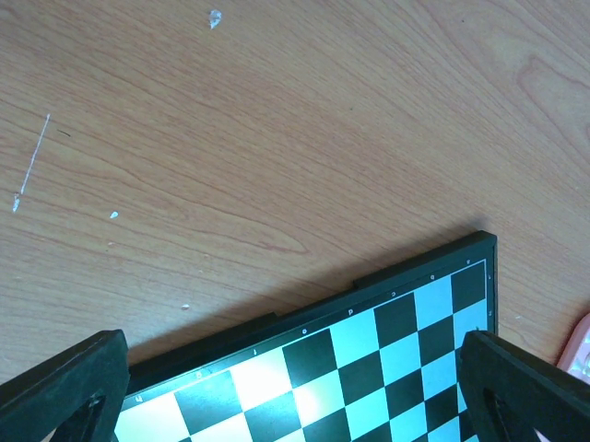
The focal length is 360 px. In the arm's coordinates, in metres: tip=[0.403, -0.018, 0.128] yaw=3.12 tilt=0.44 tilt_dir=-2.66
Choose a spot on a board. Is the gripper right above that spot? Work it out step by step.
Board: at (359, 366)
Spot straight below the gripper: (214, 242)
Offset right in the picture ≈ 0.086 m
Offset up in the picture ≈ -0.088 m
Picture right, in the arm's axes = (cos(yaw), sin(yaw)) = (cos(3.12), sin(3.12)) = (-1.000, 0.022)
Picture up, in the arm's axes = (-sin(yaw), cos(yaw)) = (-0.022, -1.000)
Move = offset right · picture right + offset up · picture up = 0.086 · (-1.000, 0.022) + (-0.088) · (-0.022, -1.000) = (-0.084, 0.090) m
Goal = tip + move = (0.403, -0.018) + (-0.084, 0.090) = (0.319, 0.072) m
Distance to move = √((-0.084)² + 0.090²) = 0.123 m
Lined up (within 0.02 m)? 0.123 ≥ 0.02, so no
